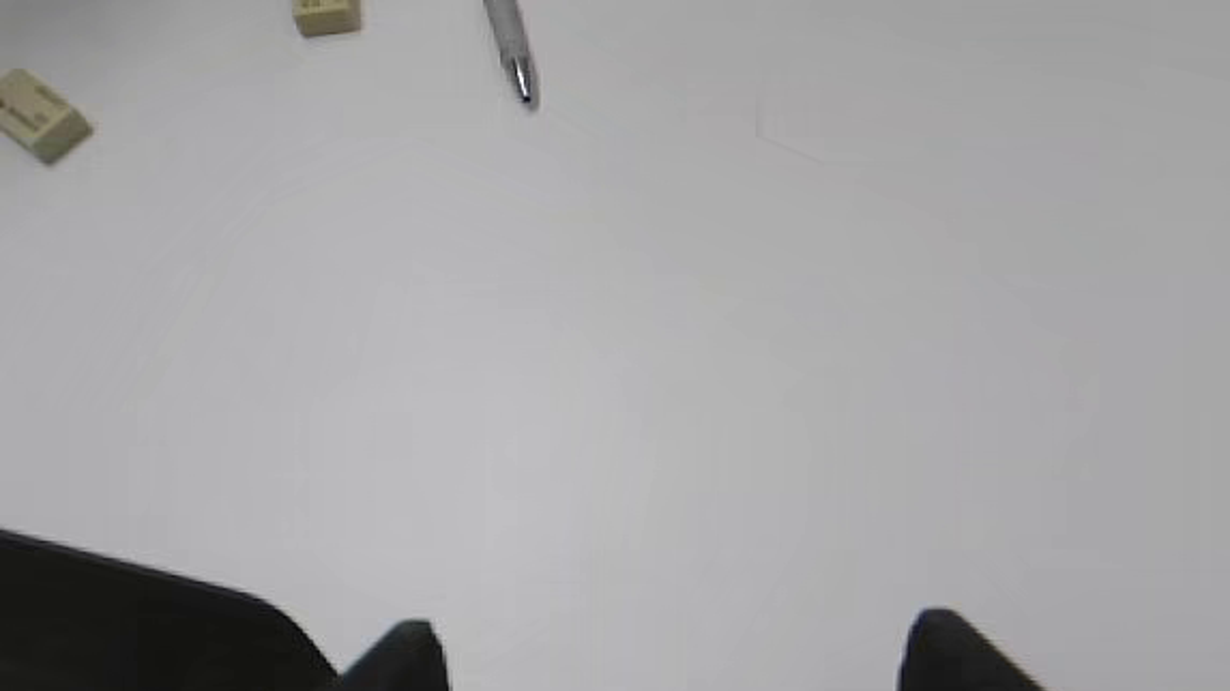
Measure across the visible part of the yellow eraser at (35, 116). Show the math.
Real span ≈ 2.2 cm
Endpoints: (18, 140), (55, 92)
Apparent span = √((55 - 18)² + (140 - 92)²) = 61 px
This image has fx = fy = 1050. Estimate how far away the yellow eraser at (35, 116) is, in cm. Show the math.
Depth = focal length × real span / apparent span = 1050 × 2.2 / 61 = 37.9 cm
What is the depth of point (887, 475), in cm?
33.7
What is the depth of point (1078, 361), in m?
0.352
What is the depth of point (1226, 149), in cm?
38.3
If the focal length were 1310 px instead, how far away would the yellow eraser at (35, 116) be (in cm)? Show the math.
Depth = focal length × real span / apparent span = 1310 × 2.2 / 61 = 47.2 cm
